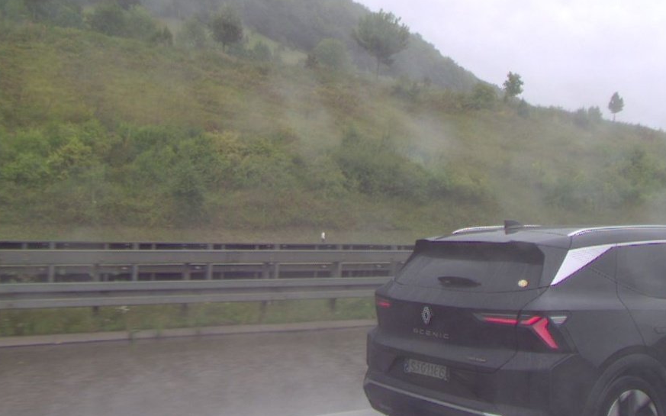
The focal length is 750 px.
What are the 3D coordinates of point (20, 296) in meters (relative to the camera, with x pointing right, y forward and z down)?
(-3.96, 9.25, 1.08)

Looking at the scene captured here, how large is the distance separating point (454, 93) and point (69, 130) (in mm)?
49526

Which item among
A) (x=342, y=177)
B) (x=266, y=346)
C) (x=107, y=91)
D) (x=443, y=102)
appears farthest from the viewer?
(x=443, y=102)

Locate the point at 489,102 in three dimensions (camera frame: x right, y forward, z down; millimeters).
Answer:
(16062, 79523, -10443)

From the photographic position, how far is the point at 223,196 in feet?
123

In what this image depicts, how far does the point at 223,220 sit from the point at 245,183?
4.61m

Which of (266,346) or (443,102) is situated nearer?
(266,346)

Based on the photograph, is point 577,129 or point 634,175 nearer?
point 634,175

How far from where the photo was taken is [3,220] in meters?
30.2

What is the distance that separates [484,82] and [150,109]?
4210 centimetres

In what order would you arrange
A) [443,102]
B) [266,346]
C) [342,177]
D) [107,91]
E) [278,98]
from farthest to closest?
[443,102] > [278,98] > [107,91] > [342,177] > [266,346]

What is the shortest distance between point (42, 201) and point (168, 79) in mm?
24198

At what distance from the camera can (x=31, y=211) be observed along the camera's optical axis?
103ft

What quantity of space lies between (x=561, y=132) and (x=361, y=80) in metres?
21.6

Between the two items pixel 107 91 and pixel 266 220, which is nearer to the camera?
pixel 266 220

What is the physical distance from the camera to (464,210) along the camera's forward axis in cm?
4670

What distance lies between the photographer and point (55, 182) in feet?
109

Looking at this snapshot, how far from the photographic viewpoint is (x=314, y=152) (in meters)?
44.9

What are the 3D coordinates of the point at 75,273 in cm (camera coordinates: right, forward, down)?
(-410, 1164, 100)

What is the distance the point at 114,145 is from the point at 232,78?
72.8 feet

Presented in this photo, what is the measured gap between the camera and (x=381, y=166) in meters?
45.6

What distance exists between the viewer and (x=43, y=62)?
49.6 meters

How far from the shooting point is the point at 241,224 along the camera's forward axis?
36468 mm
